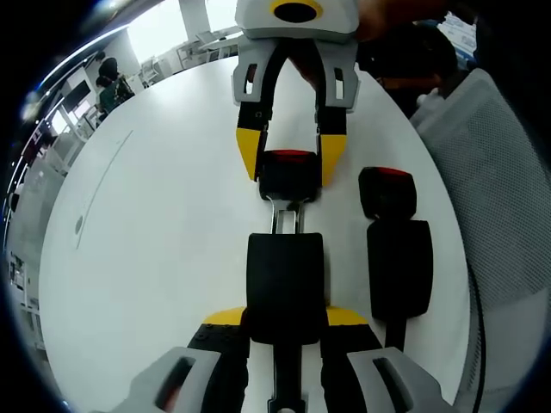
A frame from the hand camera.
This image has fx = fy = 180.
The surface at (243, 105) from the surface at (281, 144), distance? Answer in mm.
78
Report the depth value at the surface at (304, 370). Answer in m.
0.102
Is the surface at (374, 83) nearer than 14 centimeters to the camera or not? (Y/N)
N.
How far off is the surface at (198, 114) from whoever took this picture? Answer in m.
0.241
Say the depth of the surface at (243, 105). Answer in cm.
12.0
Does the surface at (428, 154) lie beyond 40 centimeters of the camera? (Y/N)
N.
